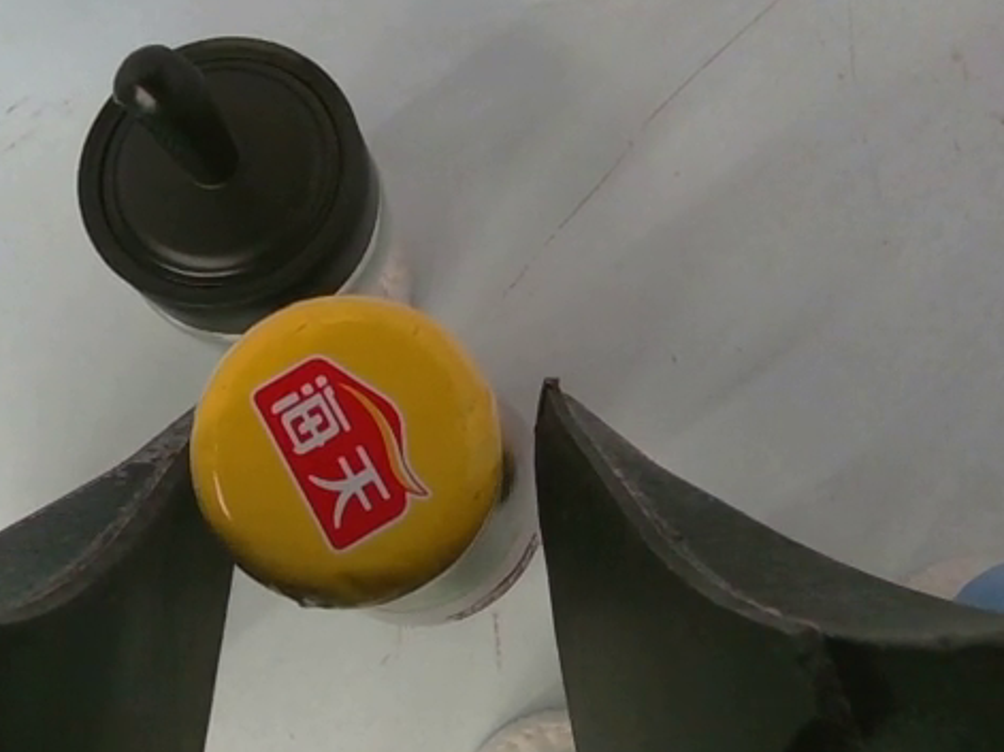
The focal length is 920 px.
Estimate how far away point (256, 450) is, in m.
0.095
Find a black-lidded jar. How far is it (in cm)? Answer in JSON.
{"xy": [229, 194], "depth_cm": 18.8}
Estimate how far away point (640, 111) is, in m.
0.302
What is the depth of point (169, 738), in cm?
9.6
